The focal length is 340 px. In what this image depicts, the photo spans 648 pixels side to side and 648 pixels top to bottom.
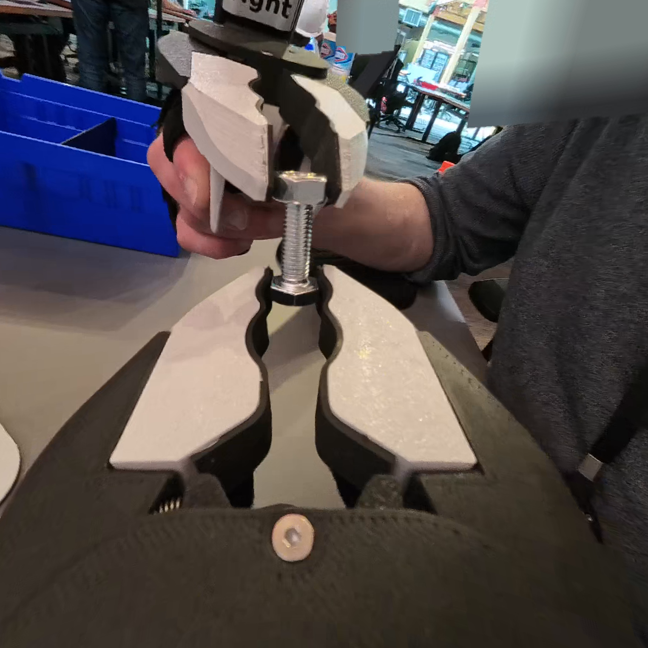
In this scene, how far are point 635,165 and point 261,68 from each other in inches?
10.46

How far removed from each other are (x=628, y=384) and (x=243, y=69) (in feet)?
0.941

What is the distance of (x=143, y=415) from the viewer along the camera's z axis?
0.069 meters

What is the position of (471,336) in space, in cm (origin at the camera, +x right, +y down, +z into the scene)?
(17.0, 1.0, 42.3)

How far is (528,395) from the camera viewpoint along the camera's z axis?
0.297 metres

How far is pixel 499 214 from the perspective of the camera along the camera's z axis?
0.371 m

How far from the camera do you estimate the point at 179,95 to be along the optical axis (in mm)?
158

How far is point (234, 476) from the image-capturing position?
74mm

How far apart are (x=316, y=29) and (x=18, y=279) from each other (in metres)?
1.606

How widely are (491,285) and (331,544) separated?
448 mm

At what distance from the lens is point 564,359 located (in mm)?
275

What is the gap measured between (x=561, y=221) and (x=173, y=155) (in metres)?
0.298

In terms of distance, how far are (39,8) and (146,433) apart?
9.471 feet

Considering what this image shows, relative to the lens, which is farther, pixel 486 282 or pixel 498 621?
pixel 486 282

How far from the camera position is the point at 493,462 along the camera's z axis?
0.222ft

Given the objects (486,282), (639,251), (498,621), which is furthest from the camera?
(486,282)

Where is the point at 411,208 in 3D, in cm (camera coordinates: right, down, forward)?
(9.6, -13.4, 38.8)

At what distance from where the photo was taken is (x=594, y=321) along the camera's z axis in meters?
0.258

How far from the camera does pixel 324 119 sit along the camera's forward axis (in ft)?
0.384

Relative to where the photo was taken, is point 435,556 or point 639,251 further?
point 639,251

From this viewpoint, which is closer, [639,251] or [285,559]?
[285,559]

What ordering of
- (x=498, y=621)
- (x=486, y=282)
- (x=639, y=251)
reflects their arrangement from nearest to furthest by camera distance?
(x=498, y=621)
(x=639, y=251)
(x=486, y=282)

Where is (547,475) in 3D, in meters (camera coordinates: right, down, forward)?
(0.039, 0.026, 0.067)
